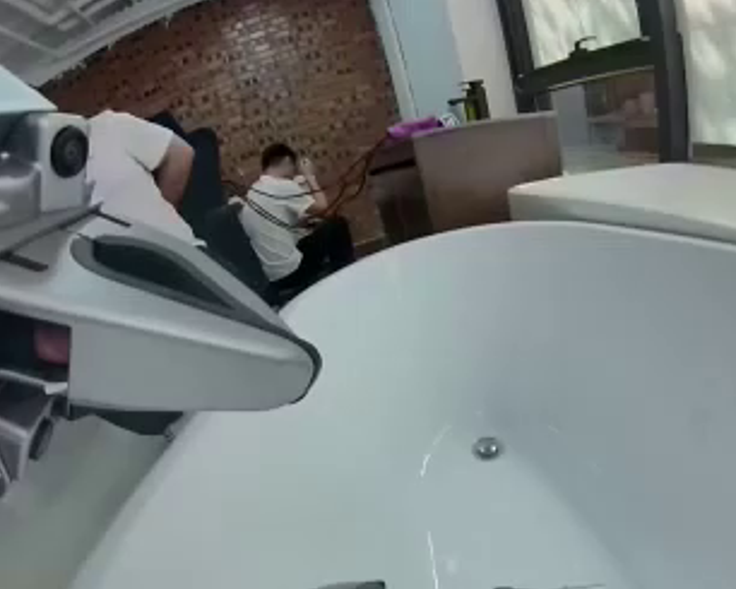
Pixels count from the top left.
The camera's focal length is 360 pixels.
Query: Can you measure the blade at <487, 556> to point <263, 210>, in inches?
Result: approx. 80in
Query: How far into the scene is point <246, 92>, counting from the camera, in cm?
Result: approx. 316cm
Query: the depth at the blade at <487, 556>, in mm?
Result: approx. 442mm
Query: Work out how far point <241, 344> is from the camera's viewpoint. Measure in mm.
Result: approx. 114mm
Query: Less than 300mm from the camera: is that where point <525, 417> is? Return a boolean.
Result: false
